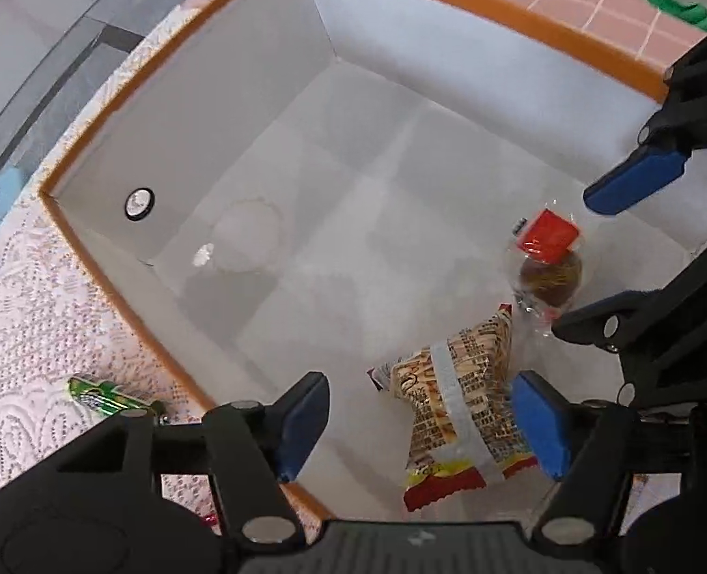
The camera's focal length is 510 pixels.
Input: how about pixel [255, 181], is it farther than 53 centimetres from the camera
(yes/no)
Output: No
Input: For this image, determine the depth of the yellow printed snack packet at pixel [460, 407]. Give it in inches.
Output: 8.0 inches
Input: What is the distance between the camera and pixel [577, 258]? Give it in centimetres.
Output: 24.5 centimetres
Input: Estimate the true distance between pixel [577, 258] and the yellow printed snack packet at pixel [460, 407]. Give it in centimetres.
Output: 10.6 centimetres
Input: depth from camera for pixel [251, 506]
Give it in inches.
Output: 2.7 inches
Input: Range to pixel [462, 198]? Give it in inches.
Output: 11.2 inches
